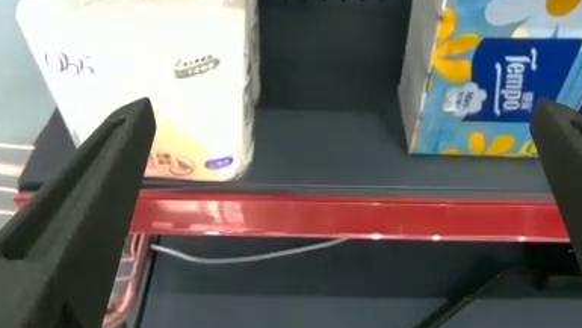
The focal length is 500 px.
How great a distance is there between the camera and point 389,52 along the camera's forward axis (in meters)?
0.570

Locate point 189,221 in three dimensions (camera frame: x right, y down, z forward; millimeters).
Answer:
(-91, 51, 455)

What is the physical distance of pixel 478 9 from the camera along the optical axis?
0.342 m

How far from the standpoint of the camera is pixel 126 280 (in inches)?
33.60

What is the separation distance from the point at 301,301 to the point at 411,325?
0.590 ft

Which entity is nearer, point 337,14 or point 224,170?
point 224,170

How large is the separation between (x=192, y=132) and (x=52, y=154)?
0.549 ft

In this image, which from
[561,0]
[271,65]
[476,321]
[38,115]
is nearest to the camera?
[561,0]

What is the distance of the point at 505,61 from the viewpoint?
375mm

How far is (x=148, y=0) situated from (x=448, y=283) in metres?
0.685

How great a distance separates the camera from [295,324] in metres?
0.807

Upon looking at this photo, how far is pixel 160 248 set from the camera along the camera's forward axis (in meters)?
0.890

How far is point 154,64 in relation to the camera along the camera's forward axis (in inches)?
14.03

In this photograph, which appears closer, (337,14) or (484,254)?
(337,14)

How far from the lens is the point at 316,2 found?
2.048 feet

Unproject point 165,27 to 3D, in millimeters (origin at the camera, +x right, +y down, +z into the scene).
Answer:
(-88, -96, 347)

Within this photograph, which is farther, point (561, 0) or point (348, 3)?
point (348, 3)

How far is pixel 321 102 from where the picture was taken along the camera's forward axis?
0.517 meters

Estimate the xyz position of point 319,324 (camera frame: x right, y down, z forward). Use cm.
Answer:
(4.7, 25.4, 80.6)

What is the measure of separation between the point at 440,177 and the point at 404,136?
0.057 meters

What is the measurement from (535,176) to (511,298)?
0.451 m

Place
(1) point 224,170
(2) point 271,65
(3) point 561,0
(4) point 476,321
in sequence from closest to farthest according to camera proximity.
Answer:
(3) point 561,0
(1) point 224,170
(2) point 271,65
(4) point 476,321

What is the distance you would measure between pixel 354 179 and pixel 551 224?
0.182m
